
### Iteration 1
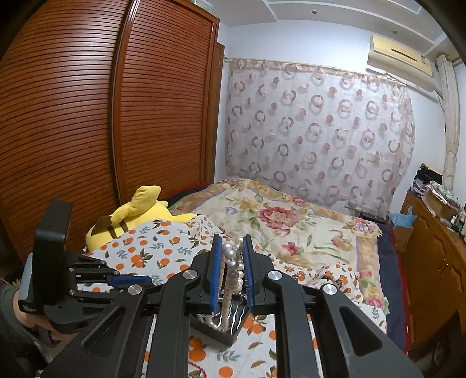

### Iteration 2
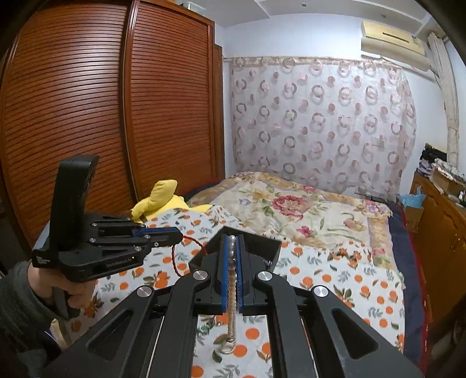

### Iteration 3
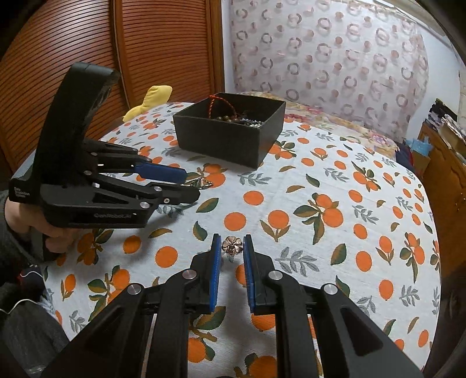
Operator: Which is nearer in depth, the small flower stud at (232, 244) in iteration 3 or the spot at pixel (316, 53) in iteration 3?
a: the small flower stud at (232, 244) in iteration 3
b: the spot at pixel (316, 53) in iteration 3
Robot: a: the small flower stud at (232, 244) in iteration 3
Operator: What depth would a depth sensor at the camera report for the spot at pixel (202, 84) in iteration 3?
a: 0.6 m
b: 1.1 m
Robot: b: 1.1 m
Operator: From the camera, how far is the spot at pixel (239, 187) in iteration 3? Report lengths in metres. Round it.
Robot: 0.2 m
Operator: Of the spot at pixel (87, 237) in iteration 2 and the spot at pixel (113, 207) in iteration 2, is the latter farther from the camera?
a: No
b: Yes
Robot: b: Yes
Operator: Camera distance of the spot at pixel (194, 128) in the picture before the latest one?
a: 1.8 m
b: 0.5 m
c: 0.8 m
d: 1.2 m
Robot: d: 1.2 m
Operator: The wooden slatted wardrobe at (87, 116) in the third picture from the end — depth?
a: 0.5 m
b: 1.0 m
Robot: a: 0.5 m
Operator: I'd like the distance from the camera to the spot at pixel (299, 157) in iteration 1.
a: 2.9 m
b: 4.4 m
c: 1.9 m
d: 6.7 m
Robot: c: 1.9 m
